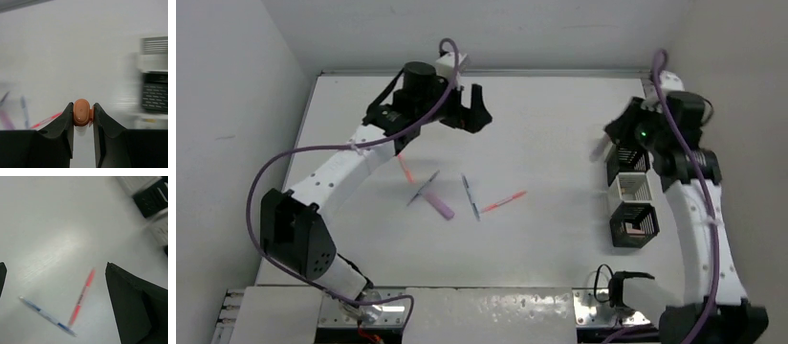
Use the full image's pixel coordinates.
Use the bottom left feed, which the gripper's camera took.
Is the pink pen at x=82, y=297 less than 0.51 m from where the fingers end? Yes
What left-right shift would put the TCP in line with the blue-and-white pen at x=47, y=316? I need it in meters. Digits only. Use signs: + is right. -0.024
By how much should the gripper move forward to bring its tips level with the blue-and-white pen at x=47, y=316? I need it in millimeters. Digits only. 44
